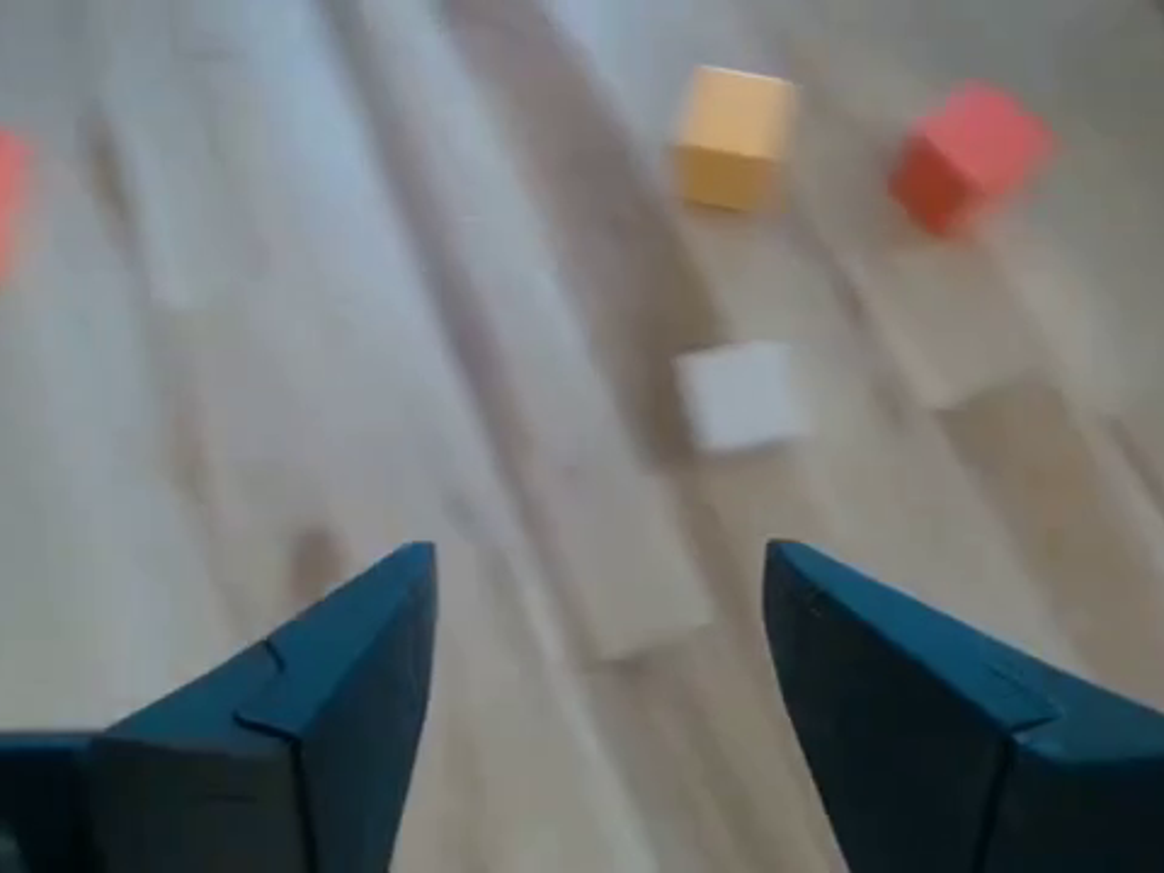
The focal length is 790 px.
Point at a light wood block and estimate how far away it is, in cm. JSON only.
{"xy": [728, 141], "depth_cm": 24.3}
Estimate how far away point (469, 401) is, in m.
0.257
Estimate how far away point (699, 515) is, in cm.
23.8
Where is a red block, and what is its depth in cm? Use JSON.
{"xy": [966, 149], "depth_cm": 23.4}
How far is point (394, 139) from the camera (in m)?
0.290
